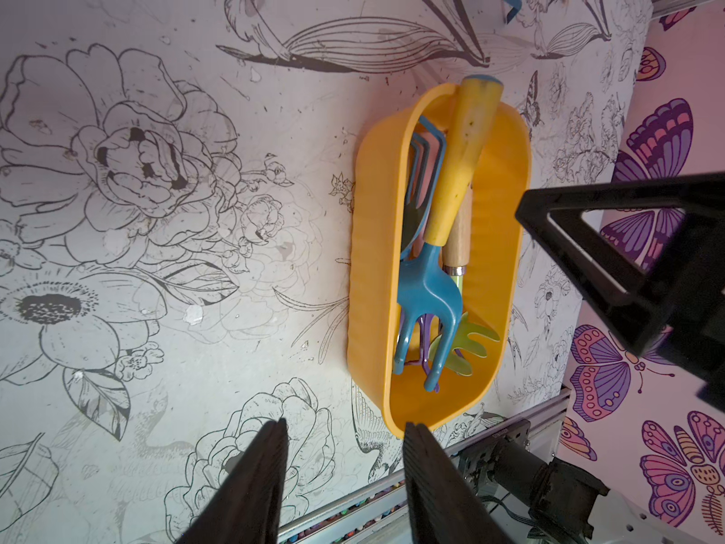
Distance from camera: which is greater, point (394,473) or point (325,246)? Point (394,473)
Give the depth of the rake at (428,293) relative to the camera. 23.5 centimetres
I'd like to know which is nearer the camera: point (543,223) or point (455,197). Point (543,223)
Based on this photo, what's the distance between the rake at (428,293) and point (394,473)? 22.8 centimetres
